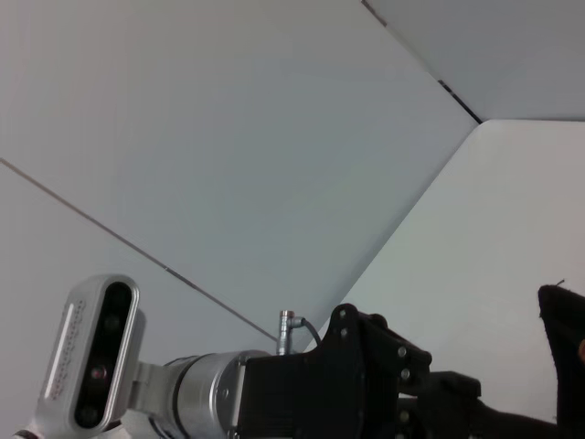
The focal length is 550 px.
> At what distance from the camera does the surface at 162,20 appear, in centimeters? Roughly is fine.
About 60 centimeters
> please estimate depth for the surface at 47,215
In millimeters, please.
About 606 millimeters
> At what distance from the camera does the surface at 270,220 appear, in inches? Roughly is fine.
About 27 inches
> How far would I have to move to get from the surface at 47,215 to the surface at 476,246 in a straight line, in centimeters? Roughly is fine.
About 46 centimeters
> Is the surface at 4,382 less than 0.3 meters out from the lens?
Nope
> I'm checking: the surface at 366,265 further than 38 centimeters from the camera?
Yep
